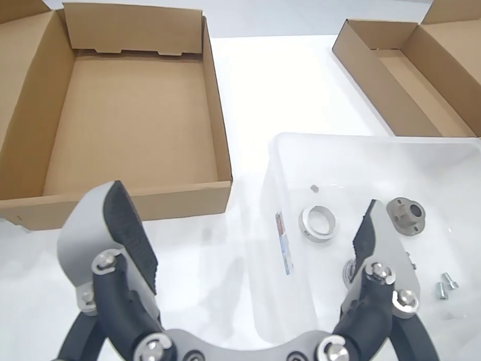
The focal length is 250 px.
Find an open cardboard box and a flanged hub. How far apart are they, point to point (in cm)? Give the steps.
Open cardboard box: at (134, 118), depth ≈ 35.6 cm
Flanged hub: at (406, 211), depth ≈ 32.2 cm
Offset in the image plane ≈ 39.3 cm
Depth offset = 35.6 - 32.2 = 3.4 cm
Distance = √(offset in the image plane² + depth offset²) = √(39.3² + 3.4²) = 39.4 cm
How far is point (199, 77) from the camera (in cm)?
41.5
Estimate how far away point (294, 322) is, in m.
0.231
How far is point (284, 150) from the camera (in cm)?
27.1
